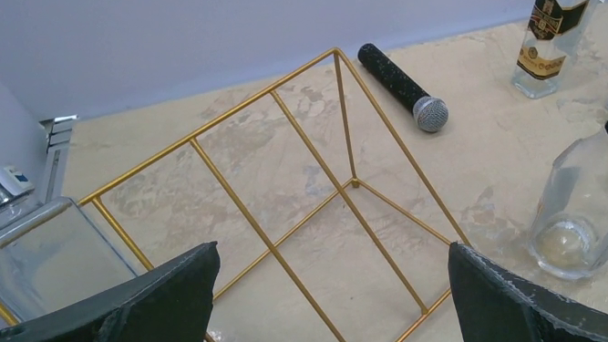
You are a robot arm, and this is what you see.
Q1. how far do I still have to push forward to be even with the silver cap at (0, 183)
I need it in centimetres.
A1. 7.3

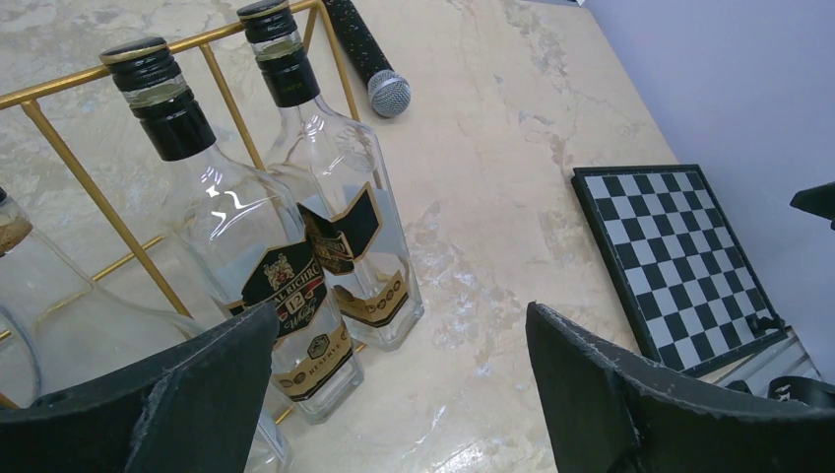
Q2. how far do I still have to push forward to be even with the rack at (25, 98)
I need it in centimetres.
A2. 8.8

